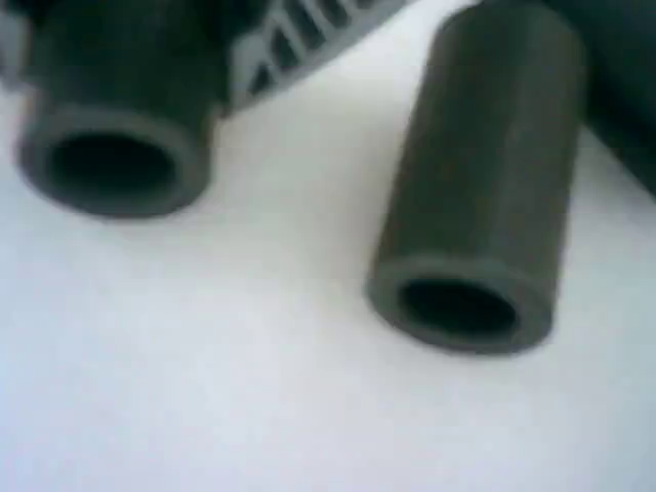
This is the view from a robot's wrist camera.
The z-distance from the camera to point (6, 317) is 0.149 meters.
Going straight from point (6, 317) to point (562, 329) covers 0.177 meters.
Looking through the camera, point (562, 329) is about 0.145 meters away.
